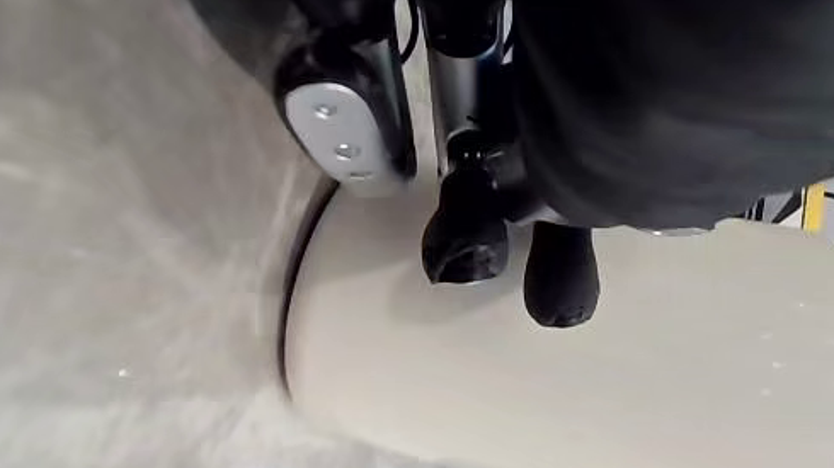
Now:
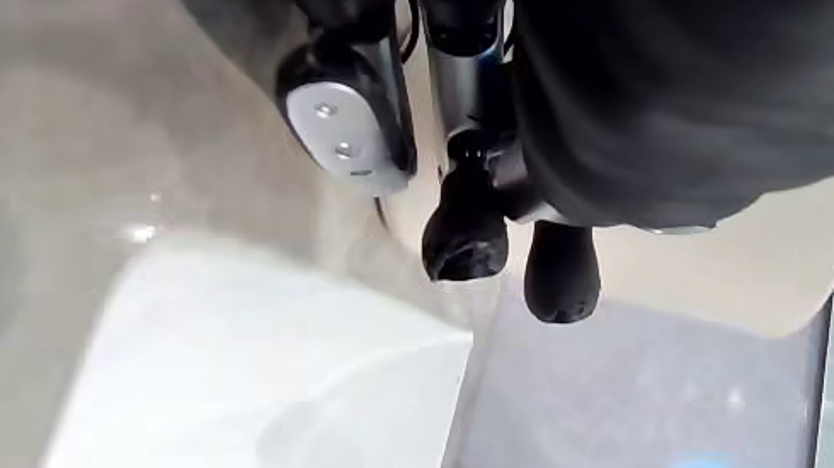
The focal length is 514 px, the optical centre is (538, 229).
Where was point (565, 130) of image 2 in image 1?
on the gripper
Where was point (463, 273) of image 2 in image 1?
on the gripper
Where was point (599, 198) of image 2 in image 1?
on the gripper
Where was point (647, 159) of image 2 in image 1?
on the gripper
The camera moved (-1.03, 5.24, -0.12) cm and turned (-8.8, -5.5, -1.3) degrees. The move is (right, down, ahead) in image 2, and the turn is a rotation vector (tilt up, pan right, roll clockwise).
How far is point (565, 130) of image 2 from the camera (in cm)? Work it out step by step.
In image 1: it moves with the camera, so can't triangulate
Estimated depth ≈ 6.8 cm
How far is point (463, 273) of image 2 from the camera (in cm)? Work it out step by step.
In image 1: it moves with the camera, so can't triangulate
Estimated depth ≈ 10.6 cm
